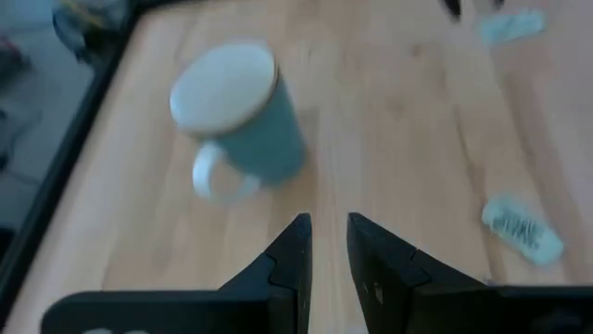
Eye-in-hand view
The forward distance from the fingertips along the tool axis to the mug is 0.13 m.
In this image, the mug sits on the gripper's left.
